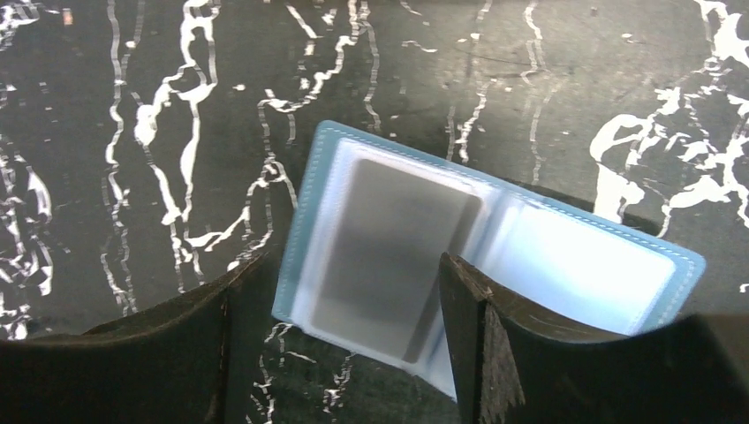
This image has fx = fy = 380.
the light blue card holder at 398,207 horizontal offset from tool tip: 19 millimeters to the right
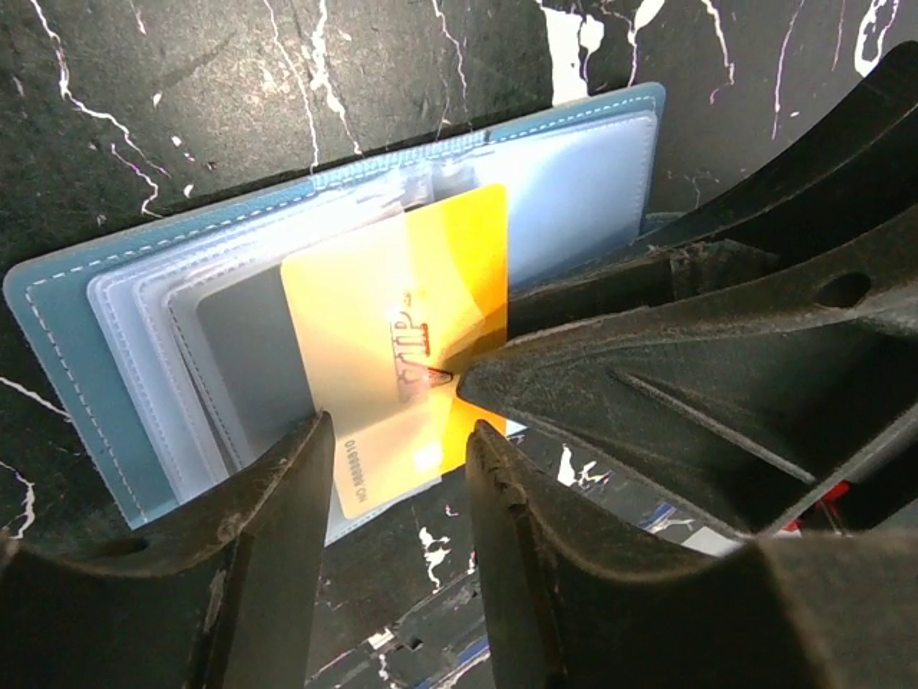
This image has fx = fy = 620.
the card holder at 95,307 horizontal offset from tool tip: 54 millimeters to the left
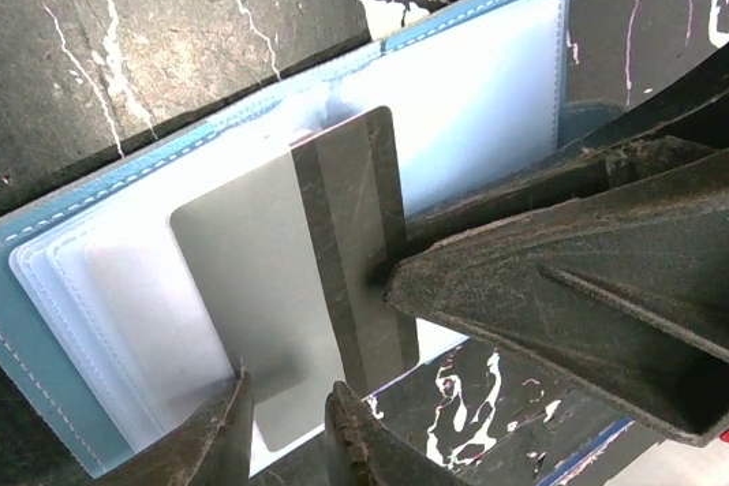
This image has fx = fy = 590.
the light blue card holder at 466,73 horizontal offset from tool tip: 44 millimeters to the right
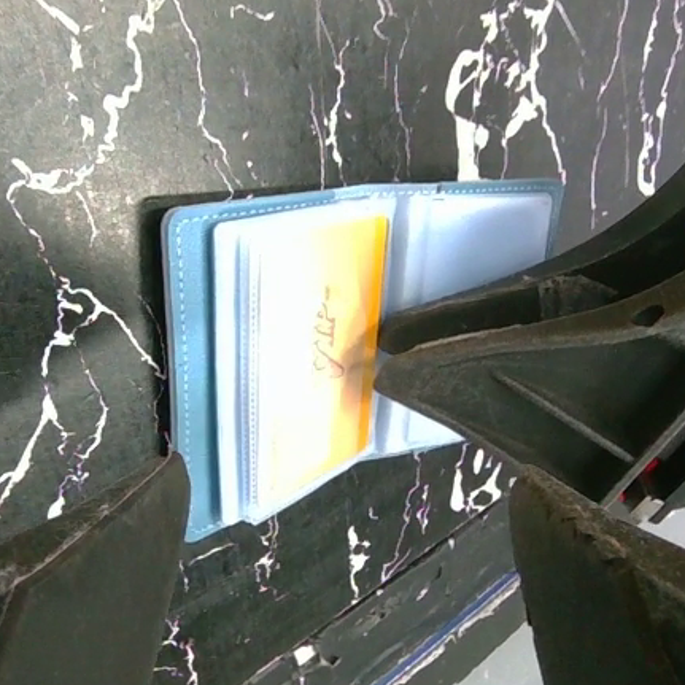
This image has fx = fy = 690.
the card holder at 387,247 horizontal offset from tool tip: 13 millimeters to the right
